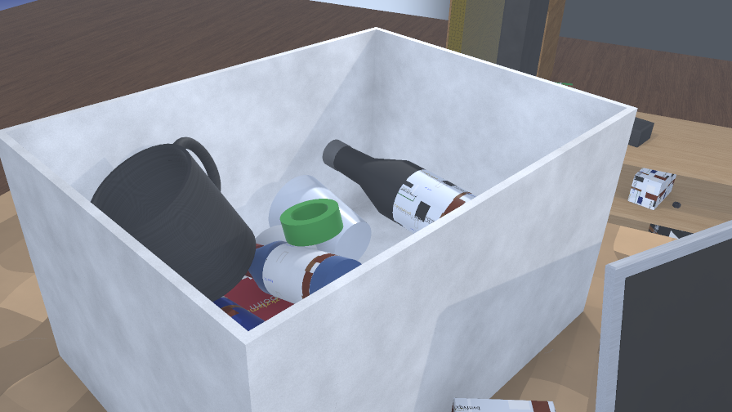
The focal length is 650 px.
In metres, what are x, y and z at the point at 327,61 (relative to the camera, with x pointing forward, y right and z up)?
(0.672, -0.040, 0.149)

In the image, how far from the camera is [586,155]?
1.635 feet

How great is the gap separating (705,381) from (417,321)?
0.24 m

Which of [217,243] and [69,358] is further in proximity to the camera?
[69,358]

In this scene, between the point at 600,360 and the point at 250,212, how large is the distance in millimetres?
385

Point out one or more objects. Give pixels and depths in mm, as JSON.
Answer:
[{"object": "mug", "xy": [187, 221], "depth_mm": 474}]

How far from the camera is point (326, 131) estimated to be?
28.03 inches

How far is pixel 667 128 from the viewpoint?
5.333 feet

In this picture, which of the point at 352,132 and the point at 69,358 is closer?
the point at 69,358

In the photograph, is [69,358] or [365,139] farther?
[365,139]

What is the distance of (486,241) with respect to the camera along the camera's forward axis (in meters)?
0.43

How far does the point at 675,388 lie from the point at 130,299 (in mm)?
373

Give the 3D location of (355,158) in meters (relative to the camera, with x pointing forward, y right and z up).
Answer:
(0.665, -0.010, 0.049)

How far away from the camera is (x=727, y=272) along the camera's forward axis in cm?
44.7

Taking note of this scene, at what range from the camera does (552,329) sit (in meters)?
0.60

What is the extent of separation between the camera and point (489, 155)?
25.94 inches

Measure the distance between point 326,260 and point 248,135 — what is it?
0.20 m

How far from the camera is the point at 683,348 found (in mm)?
449
